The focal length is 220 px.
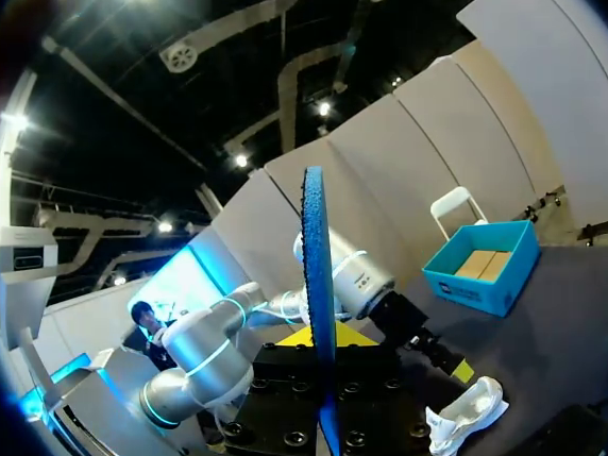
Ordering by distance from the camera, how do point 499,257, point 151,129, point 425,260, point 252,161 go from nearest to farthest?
point 499,257 → point 425,260 → point 151,129 → point 252,161

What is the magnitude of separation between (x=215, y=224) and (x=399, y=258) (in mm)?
1765

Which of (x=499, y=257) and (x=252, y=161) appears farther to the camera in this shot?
(x=252, y=161)

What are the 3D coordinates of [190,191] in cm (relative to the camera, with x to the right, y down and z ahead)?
(-315.3, -102.1, 560.0)

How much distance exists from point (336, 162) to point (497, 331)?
1.83m

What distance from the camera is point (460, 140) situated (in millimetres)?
1624

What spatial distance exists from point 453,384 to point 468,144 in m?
2.09

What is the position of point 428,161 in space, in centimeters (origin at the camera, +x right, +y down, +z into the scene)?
(116.0, -65.5, 181.3)

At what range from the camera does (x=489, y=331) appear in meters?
0.42

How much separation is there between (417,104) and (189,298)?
109.51 inches

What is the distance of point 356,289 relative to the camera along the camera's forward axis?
1.081ft

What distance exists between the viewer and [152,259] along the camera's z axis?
5200 mm

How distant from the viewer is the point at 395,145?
1.87 metres

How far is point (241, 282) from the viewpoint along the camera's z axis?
2008 mm

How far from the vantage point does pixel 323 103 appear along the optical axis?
5385mm

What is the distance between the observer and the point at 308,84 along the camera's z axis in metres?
4.61

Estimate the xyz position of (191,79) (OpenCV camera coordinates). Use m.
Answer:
(-1.993, -2.548, 2.859)

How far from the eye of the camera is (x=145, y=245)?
5.21m

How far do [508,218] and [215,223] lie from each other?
2.96 meters

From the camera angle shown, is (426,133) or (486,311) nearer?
(486,311)

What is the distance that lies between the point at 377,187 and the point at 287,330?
1.62 metres

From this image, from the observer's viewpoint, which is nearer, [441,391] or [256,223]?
[441,391]

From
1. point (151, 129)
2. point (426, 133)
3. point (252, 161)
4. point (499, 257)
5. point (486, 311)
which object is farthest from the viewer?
point (252, 161)
